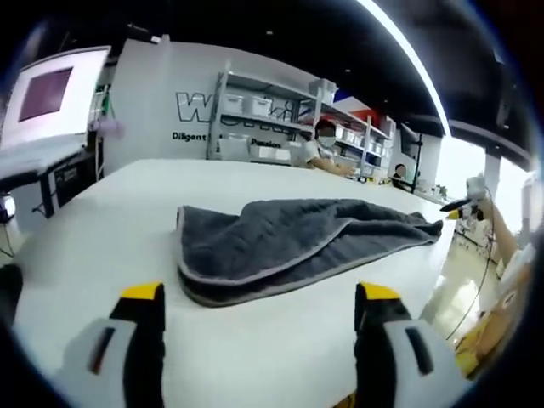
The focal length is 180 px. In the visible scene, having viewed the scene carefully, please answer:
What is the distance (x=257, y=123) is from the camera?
2.763 metres

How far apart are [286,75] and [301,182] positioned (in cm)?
294.9

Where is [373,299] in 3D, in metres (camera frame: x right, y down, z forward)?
(0.059, 0.054, 0.077)

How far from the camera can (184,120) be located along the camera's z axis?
2238 millimetres

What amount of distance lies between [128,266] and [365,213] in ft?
1.421

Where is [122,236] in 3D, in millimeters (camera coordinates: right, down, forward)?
(-210, 48, 192)

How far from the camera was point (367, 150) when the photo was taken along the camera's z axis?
11.395ft

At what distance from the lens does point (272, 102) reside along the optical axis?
8.956 feet

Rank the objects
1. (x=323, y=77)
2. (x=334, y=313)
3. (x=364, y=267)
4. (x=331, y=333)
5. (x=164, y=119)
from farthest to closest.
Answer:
(x=323, y=77) → (x=164, y=119) → (x=364, y=267) → (x=334, y=313) → (x=331, y=333)

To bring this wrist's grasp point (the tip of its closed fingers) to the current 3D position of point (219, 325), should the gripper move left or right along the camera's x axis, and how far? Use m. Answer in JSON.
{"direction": "left", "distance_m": 0.036}

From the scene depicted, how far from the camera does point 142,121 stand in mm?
1890

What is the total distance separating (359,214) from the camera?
0.352m

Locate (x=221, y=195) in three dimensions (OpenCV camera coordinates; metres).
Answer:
(-0.117, -0.022, 0.439)

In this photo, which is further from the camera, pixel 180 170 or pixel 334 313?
pixel 180 170

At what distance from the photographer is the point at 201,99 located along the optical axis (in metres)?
2.226

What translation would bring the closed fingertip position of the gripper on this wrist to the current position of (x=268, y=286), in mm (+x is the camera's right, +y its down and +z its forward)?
(3, 32, 40)

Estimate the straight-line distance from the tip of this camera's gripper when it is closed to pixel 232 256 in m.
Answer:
0.064

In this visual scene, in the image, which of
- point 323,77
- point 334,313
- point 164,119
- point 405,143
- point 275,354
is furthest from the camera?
point 323,77

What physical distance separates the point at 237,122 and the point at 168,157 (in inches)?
47.38

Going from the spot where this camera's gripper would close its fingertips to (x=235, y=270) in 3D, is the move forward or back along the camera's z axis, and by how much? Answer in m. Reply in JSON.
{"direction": "forward", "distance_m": 0.038}

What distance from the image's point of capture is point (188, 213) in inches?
8.44

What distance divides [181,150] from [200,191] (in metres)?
2.375

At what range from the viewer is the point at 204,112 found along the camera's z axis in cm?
233.1

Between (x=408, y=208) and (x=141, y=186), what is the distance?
103.8cm

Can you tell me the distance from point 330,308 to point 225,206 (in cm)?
28.2

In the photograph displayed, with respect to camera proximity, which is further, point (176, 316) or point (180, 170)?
point (180, 170)
